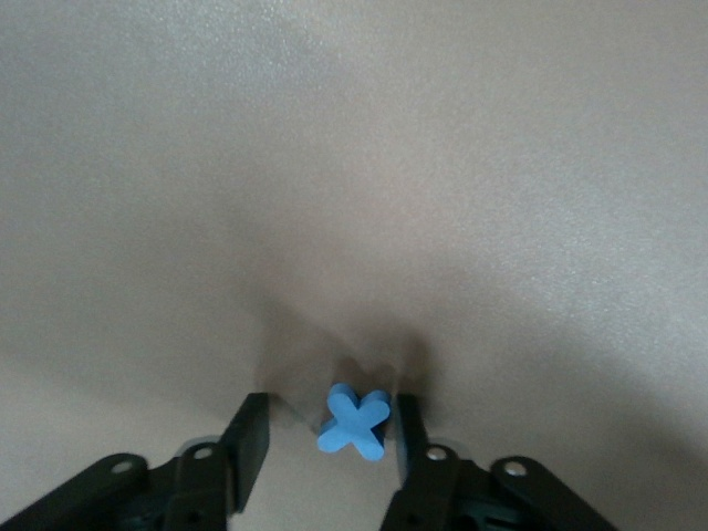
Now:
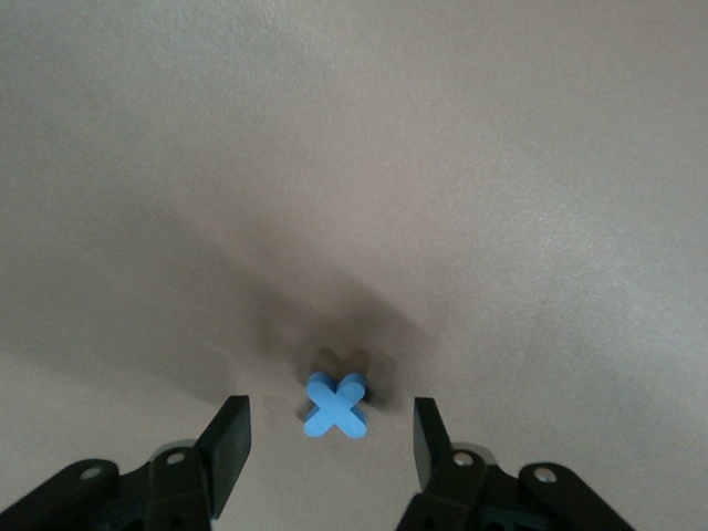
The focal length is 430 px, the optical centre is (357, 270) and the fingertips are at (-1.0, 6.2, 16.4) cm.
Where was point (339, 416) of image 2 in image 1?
[358, 433]
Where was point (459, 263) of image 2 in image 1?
[476, 267]
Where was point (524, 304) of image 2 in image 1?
[549, 313]
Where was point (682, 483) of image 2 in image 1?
out of view
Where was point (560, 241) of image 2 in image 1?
[588, 243]
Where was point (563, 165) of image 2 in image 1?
[592, 159]
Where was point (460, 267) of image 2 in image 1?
[477, 271]
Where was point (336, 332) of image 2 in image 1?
[350, 342]
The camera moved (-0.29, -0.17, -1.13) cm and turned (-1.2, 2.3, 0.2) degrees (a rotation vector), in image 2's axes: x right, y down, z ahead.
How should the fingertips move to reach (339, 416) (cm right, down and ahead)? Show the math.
Same point in image 1: (358, 433)
Lens distortion: small
Without the rotation = (358, 433) rotated by (1.2, -2.3, -0.2) degrees = (341, 423)
Parallax in y = 423 - 416 = 7 px, too small to triangulate
Depth by eye: about 16.0 cm
Right of the camera = (x - centre x) * depth / focal length = (339 - 357) * 16.0 / 430 = -0.7 cm
Down from the camera = (y - centre y) * depth / focal length = (416 - 270) * 16.0 / 430 = 5.4 cm
Offset = (right, down, depth) - fingertips = (-0.7, 5.4, 16.0) - (-1.0, 6.2, 16.4) = (0.3, -0.8, -0.4) cm
If I closed now, would that point be between the fingertips? yes
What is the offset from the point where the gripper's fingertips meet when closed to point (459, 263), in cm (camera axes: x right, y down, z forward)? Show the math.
Same point in image 1: (476, 267)
Lens distortion: small
Without the rotation = (476, 267) rotated by (1.2, -2.3, -0.2) degrees = (458, 258)
Parallax in y = 258 - 263 = -5 px, too small to triangulate
Depth by eye: about 15.5 cm
Right of the camera = (x - centre x) * depth / focal length = (459 - 357) * 15.5 / 430 = 3.7 cm
Down from the camera = (y - centre y) * depth / focal length = (263 - 270) * 15.5 / 430 = -0.3 cm
Offset = (right, down, depth) - fingertips = (3.7, -0.3, 15.5) - (-1.0, 6.2, 16.4) = (4.7, -6.5, -0.9) cm
If I closed now, would that point be between the fingertips? no
